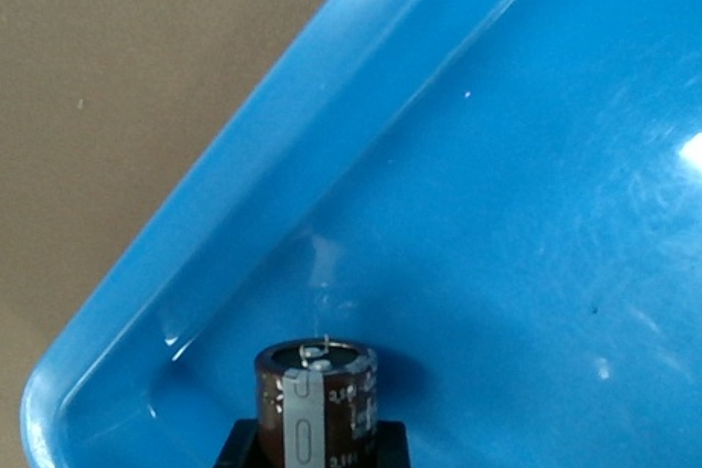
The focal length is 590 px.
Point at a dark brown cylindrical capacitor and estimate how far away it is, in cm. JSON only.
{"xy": [314, 383], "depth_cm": 13.2}
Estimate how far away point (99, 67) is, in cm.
16.3
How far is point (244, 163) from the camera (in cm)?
12.6
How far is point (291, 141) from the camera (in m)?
0.123
